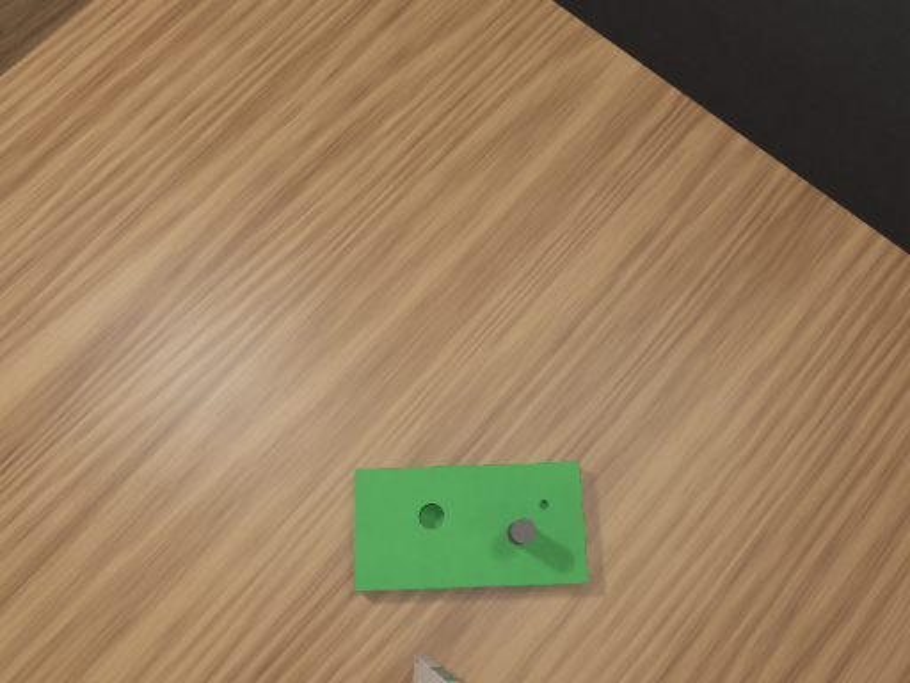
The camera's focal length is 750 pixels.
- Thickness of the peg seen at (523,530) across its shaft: 1.5 centimetres
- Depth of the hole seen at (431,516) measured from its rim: 1.8 centimetres
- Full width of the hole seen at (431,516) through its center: 1.6 centimetres
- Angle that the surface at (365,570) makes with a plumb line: 90°
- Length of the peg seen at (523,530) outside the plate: 4.0 centimetres
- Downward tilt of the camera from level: 74°
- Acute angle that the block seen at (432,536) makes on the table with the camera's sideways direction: 2°
